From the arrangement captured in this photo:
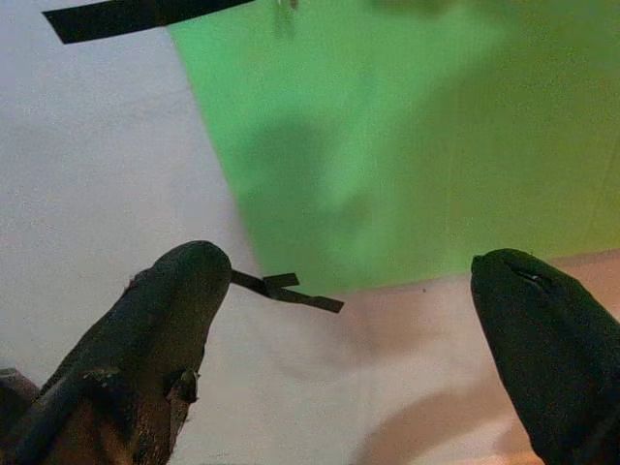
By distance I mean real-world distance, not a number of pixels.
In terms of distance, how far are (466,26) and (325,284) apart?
0.218 meters

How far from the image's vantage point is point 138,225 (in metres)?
0.299

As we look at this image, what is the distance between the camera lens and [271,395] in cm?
45.3

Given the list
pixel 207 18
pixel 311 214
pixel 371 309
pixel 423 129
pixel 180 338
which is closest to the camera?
pixel 180 338

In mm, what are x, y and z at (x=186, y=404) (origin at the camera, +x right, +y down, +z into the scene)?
(-24, 33, 76)

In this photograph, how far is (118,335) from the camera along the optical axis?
6.3cm

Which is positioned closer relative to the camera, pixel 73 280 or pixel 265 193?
pixel 265 193

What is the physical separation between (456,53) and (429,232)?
13.5 centimetres

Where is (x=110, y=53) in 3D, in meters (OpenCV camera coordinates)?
(-0.116, -0.101, 0.225)

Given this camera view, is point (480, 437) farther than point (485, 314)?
Yes

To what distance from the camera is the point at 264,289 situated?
1.135ft

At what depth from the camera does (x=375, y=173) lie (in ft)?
0.915

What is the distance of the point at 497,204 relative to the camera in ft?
0.980

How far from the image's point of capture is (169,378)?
6.9 cm

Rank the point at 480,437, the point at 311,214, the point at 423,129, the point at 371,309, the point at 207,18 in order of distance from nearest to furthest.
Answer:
the point at 207,18
the point at 423,129
the point at 311,214
the point at 371,309
the point at 480,437

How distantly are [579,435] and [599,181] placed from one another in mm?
293

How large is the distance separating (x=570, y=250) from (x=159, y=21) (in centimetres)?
35.0

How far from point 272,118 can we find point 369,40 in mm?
74

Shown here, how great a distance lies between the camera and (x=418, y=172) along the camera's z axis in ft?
0.915

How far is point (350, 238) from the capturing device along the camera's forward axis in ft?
1.032

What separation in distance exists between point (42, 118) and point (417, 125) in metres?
0.236

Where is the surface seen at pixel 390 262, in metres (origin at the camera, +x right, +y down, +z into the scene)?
(0.065, 0.026, 0.333)

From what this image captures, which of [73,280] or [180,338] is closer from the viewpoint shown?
[180,338]
